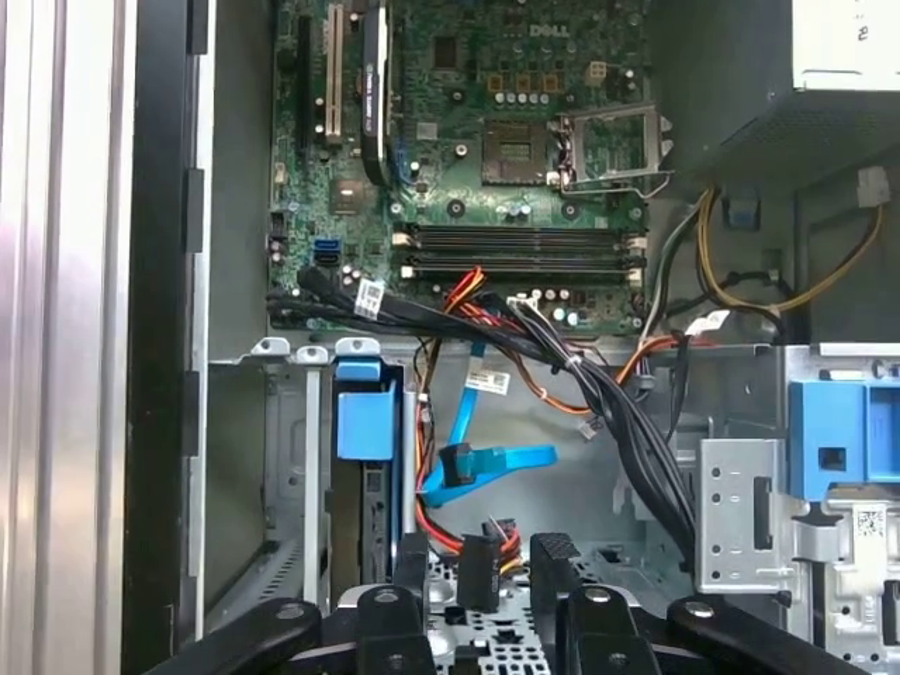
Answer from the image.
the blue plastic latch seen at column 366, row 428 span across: 2 cm
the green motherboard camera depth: 37 cm
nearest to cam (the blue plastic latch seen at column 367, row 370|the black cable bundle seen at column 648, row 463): the blue plastic latch
